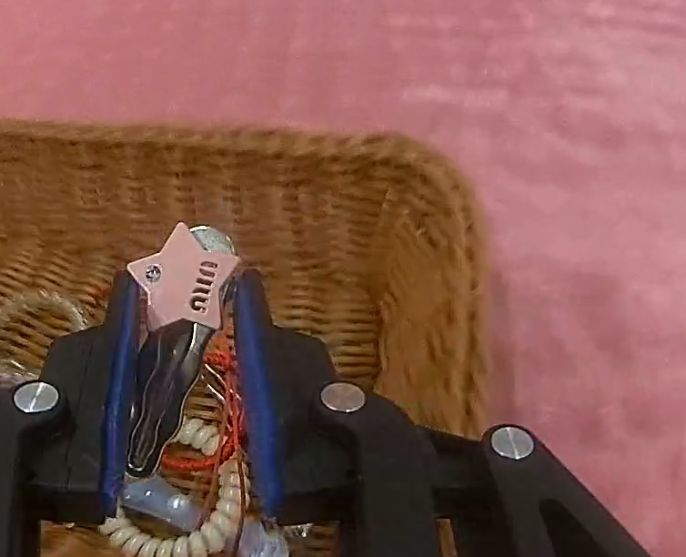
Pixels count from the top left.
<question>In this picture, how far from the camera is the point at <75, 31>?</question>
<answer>About 36.7 cm from the camera.</answer>
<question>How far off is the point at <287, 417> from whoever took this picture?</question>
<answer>8.6 cm, roughly.</answer>
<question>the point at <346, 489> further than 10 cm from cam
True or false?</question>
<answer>False.</answer>
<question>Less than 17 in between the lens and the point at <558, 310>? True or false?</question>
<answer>True.</answer>
